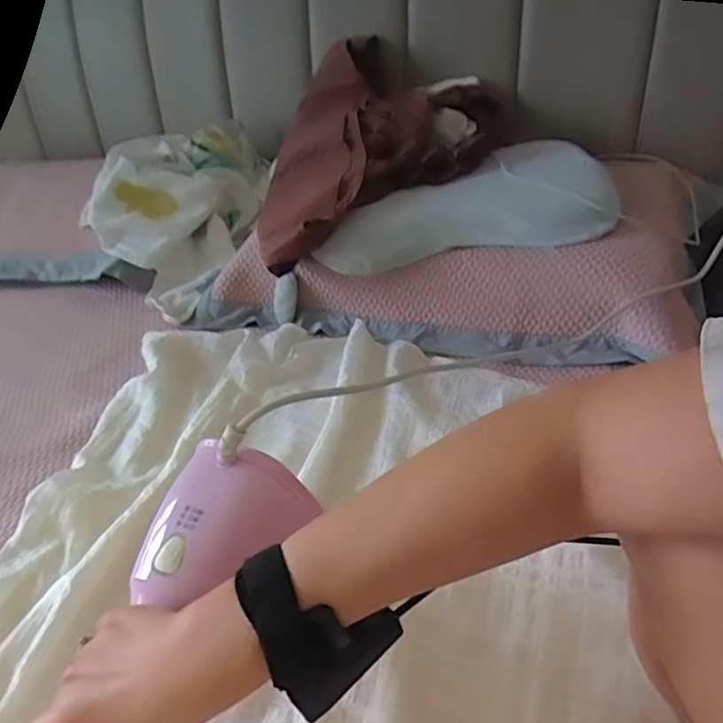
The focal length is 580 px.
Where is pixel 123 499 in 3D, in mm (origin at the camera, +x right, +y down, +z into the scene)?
(-228, 132, 557)

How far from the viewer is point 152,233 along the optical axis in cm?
84.7

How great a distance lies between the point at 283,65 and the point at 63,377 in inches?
24.76

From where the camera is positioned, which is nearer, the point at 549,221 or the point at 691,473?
the point at 691,473

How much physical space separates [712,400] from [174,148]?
0.877 meters

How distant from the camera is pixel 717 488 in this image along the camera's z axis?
0.229m

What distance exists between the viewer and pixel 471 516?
271mm

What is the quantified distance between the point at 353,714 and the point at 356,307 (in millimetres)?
469

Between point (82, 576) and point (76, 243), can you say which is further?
point (76, 243)

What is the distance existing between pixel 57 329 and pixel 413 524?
0.718m

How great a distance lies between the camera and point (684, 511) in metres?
0.238

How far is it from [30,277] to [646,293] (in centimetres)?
88.0

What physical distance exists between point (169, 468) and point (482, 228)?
1.408 ft

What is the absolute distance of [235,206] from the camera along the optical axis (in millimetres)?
883

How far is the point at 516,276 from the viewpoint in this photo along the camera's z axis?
65.3 centimetres

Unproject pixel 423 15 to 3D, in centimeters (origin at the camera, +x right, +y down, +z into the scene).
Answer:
(8.9, -49.0, 82.3)

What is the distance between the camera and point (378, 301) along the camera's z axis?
2.402 ft

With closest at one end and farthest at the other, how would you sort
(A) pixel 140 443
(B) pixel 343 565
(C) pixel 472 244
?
(B) pixel 343 565 < (A) pixel 140 443 < (C) pixel 472 244

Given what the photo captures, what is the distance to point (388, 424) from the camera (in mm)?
597

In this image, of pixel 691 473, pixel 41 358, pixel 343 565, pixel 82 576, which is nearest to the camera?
pixel 691 473

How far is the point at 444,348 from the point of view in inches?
27.88

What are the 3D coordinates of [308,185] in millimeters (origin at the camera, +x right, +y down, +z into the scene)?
(-67, -223, 735)

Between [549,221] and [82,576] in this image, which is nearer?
[82,576]
